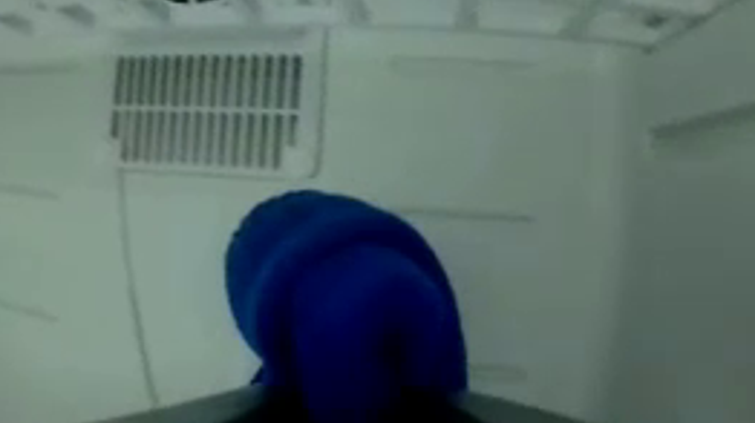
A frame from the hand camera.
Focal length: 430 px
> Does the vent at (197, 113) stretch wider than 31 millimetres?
Yes.
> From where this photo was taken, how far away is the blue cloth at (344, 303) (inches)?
3.8 inches.
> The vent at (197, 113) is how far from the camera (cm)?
18.0 centimetres.
